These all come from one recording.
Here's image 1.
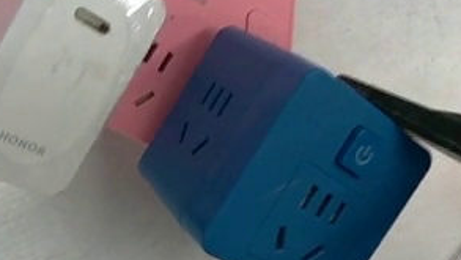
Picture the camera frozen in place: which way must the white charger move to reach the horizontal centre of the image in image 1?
right

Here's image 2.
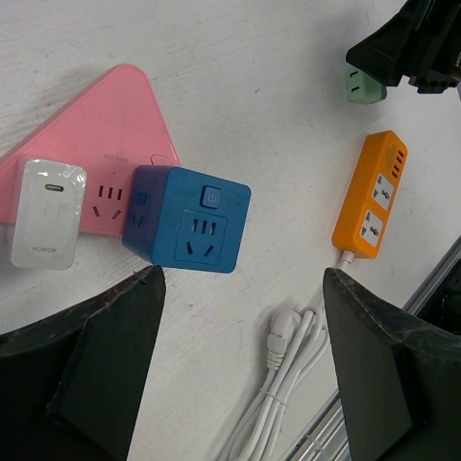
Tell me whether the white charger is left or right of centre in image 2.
left

